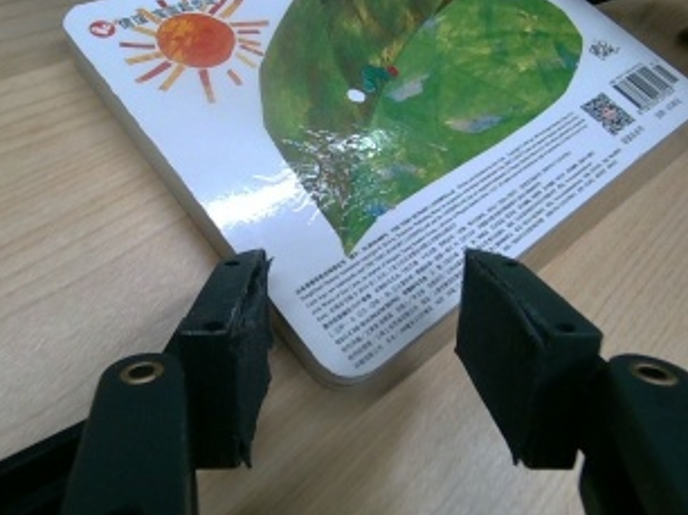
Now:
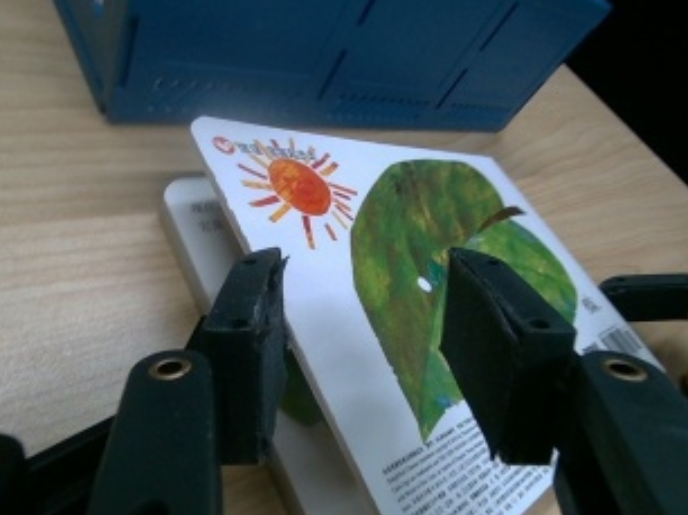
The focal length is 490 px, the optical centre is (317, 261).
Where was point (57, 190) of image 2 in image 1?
out of view
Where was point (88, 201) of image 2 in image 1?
out of view
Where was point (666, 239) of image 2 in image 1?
out of view
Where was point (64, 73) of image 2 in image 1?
out of view
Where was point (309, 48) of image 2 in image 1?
out of view
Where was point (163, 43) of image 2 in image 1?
out of view
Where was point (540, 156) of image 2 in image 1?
out of view
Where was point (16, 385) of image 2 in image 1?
out of view
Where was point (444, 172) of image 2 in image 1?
out of view
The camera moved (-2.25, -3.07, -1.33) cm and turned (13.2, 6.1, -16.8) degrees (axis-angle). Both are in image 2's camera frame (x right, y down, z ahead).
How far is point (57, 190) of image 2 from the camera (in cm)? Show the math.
In image 1: out of view, so can't triangulate
Depth by eye ≈ 14.5 cm
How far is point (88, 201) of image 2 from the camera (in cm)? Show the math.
In image 1: out of view, so can't triangulate
Depth by eye ≈ 14.8 cm
